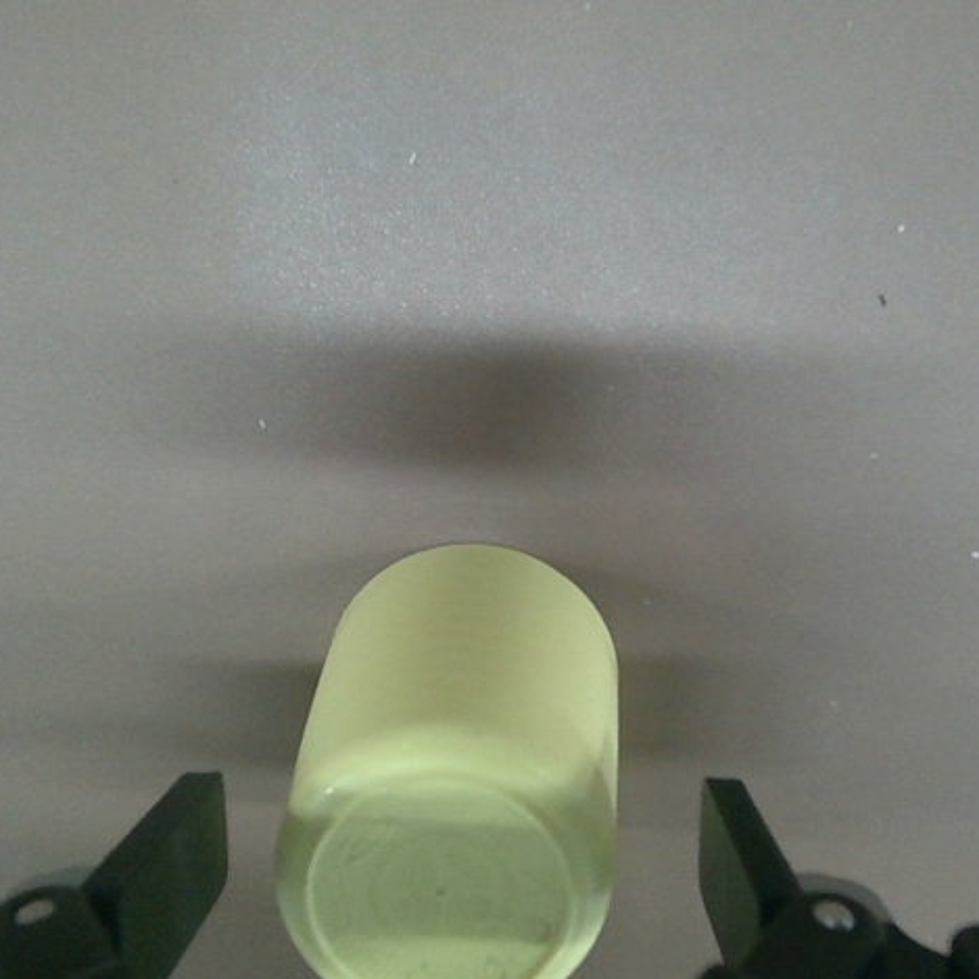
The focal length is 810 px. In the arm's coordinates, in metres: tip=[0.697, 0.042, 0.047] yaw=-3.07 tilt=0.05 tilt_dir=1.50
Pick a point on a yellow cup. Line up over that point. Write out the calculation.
Yellow cup: pixel (451, 819)
Going straight down, the gripper lands at: (471, 798)
Gap right in the image ≈ 0.000 m
Gap up in the image ≈ 0.017 m (as if seen from straight overhead; perspective puts the point's pixel below the landing spot)
Image right, in the arm's axes = (cos(yaw), sin(yaw)) = (cos(-3.07), sin(-3.07)) = (-0.997, -0.072)
Image up, in the arm's axes = (-sin(yaw), cos(yaw)) = (0.072, -0.997)
Move = gap right · image right + gap up · image up = 0.000 · (-0.997, -0.072) + 0.017 · (0.072, -0.997) = (0.001, -0.017) m
Goal = tip + move = (0.697, 0.042) + (0.001, -0.017) = (0.698, 0.025) m
Length of the move = √(0.001² + (-0.017)²) = 0.017 m
Lined up before the move (within 0.02 m)? 0.017 < 0.02, so yes
